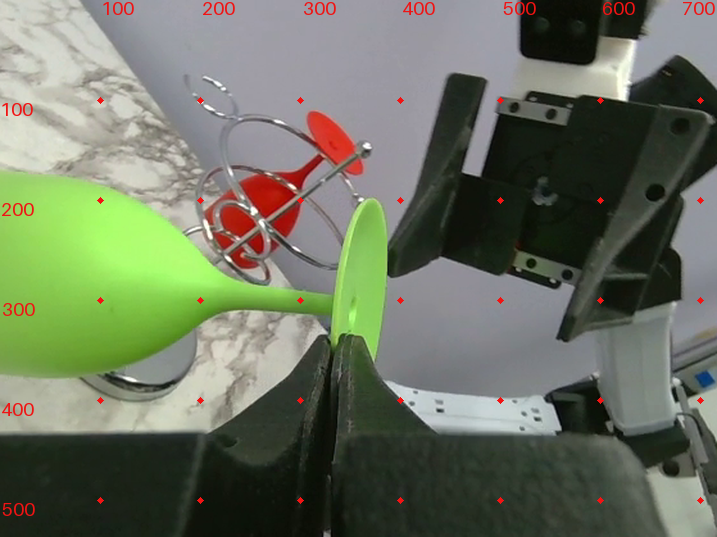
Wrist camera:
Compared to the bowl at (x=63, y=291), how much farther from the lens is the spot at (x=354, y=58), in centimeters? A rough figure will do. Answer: 56 centimeters
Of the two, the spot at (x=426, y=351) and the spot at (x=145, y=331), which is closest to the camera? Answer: The spot at (x=145, y=331)
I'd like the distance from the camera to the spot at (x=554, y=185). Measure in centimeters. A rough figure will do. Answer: 26 centimeters
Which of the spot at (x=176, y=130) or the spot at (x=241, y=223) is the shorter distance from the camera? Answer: The spot at (x=241, y=223)
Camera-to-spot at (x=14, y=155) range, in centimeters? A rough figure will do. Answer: 51 centimeters
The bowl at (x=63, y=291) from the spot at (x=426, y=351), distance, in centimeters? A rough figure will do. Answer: 70 centimeters
